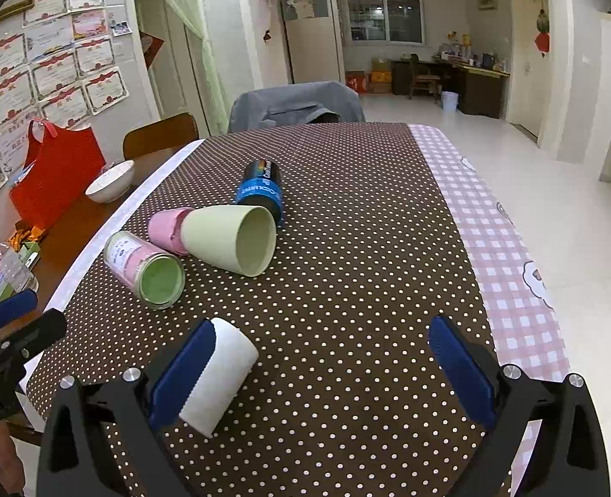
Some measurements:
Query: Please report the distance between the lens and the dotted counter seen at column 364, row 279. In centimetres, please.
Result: 28.0 cm
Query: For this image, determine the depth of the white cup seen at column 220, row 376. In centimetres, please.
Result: 17.7 cm
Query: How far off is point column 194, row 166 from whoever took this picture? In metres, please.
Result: 0.597 m
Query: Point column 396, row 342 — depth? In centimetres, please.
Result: 22.1 cm
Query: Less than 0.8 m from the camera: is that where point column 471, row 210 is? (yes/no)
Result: yes
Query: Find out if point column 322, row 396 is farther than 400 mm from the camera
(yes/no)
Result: no
